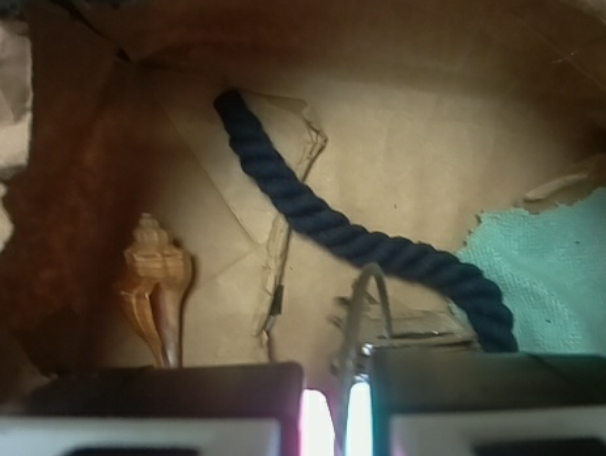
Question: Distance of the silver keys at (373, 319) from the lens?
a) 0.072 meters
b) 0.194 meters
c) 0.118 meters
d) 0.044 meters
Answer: b)

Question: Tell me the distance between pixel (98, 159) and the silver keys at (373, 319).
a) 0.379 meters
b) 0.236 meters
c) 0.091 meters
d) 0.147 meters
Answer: d)

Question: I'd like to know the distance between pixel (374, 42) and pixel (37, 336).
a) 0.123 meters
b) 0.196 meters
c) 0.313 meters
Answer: b)

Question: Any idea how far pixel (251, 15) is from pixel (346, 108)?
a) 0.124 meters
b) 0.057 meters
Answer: b)

